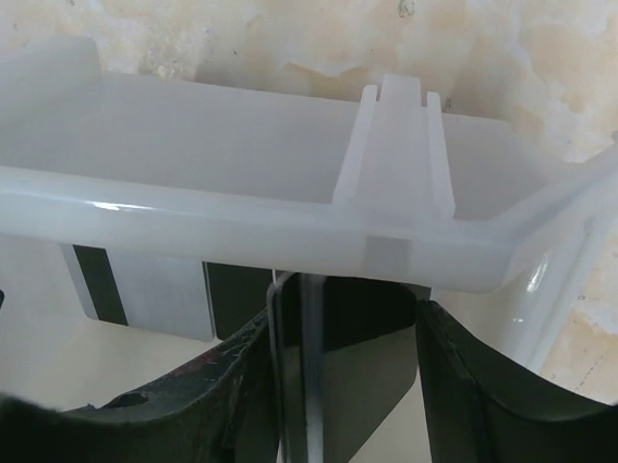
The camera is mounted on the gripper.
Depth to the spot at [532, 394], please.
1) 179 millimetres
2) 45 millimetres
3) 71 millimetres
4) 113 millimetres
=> 3)
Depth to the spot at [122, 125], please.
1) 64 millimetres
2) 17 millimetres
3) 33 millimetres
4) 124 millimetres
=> 4)
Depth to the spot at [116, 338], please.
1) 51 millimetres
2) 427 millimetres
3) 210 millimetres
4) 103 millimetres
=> 3)
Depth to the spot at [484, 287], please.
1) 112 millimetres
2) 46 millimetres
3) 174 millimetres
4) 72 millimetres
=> 4)
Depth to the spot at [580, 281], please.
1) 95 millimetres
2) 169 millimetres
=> 2)
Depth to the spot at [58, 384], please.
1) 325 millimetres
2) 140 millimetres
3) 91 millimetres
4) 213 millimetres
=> 4)
